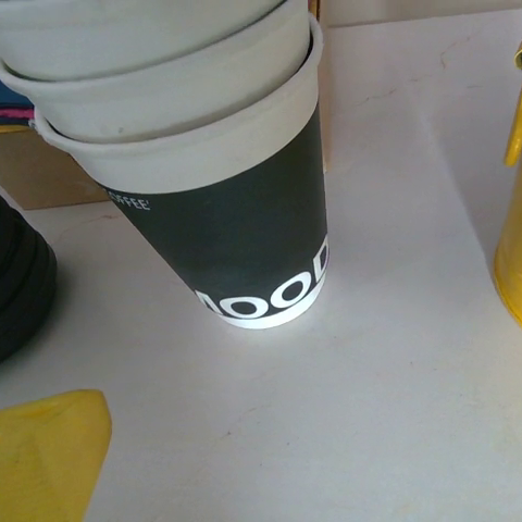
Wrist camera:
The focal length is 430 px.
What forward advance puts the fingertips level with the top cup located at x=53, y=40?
Roughly 19 millimeters.
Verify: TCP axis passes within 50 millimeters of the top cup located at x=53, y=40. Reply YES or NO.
NO.
